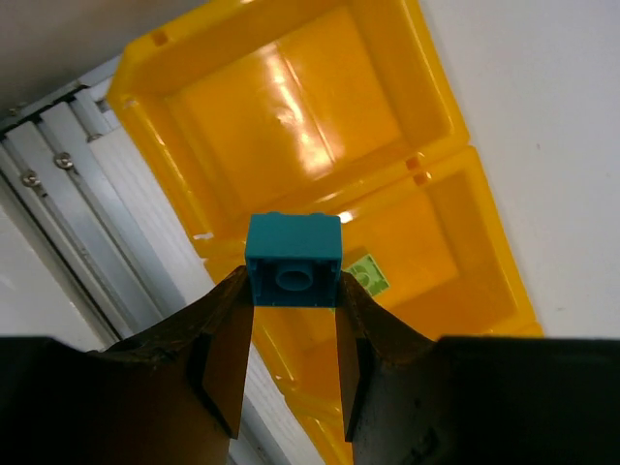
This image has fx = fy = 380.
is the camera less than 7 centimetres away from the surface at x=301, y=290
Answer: no
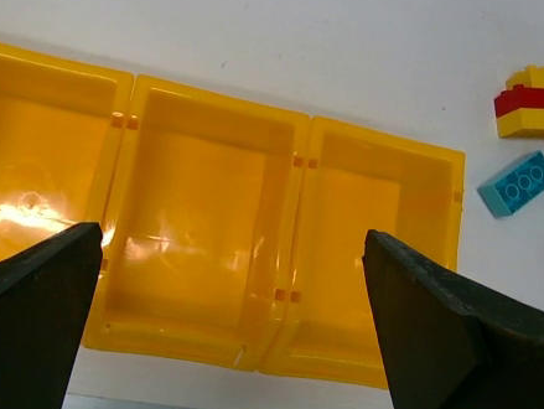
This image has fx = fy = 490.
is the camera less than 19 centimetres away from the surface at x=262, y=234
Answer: no
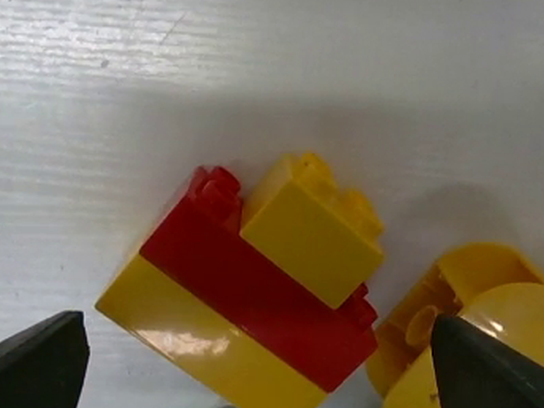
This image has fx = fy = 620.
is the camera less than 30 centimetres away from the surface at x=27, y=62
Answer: yes
